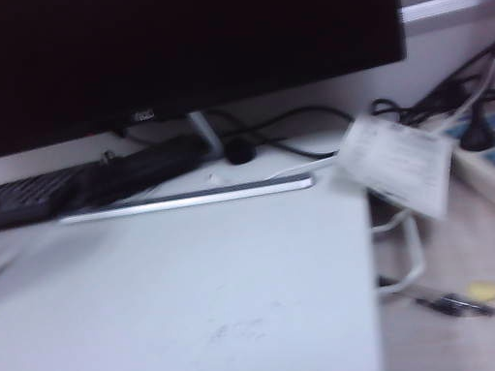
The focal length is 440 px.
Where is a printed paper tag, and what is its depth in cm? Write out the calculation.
Position in the image: (400, 161)
Edges: (340, 150), (449, 179)
Size in the image = √((449 - 340)² + (179 - 150)²) = 113 px
Actual size ≈ 11.0 cm
Depth = focal length × actual size / size in the image = 440 × 11.0 / 113 = 42.8 cm
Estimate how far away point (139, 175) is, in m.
0.54
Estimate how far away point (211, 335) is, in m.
0.28
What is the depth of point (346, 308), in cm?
27.5
